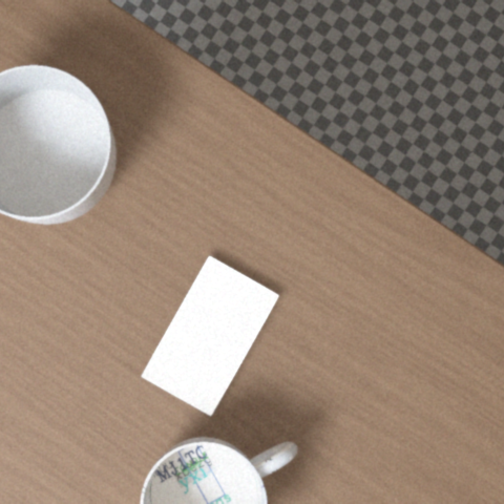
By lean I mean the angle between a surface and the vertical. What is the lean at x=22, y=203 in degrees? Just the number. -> 90
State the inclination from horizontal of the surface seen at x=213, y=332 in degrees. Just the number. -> 0
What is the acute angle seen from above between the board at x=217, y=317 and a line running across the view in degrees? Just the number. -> 61
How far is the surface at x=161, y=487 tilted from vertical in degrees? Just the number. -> 90
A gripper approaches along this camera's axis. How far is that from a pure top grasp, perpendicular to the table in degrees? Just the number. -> 3
